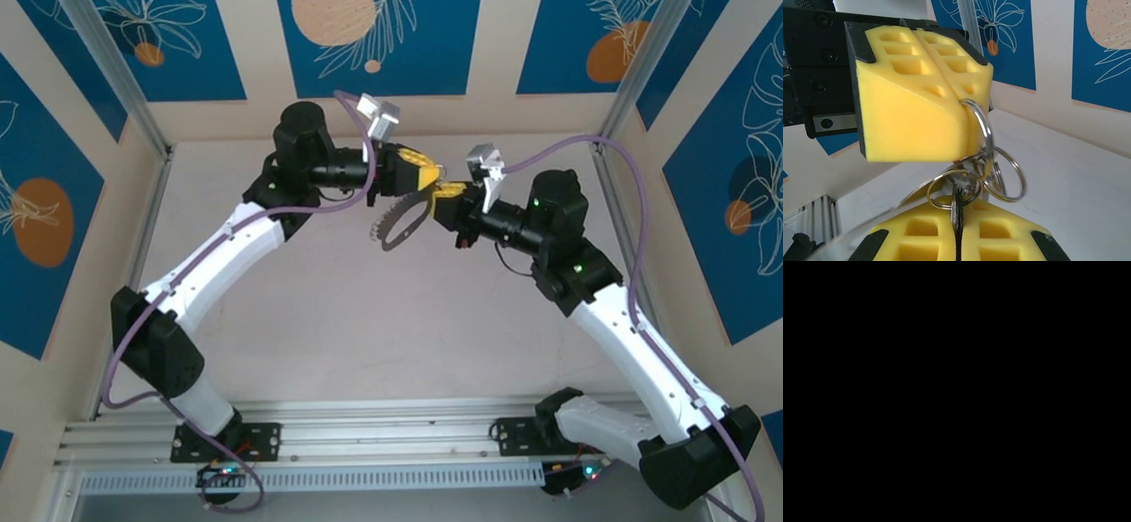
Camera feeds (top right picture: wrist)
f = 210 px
How far is the small key near (x=957, y=209) from me, looking through this camera? -> Close to 7.2 centimetres.
Calculate the distance from the small key near (x=957, y=209) to point (x=933, y=71). -> It's about 4.7 centimetres.
depth of point (x=933, y=71) -> Its depth is about 6.9 centimetres.
Less than 10 centimetres between the lens and point (x=881, y=71)? -> Yes
the depth at point (x=809, y=139)? -> It's about 64.7 centimetres away.
how far between point (x=911, y=55) and point (x=881, y=71) -> About 1.6 centimetres apart.
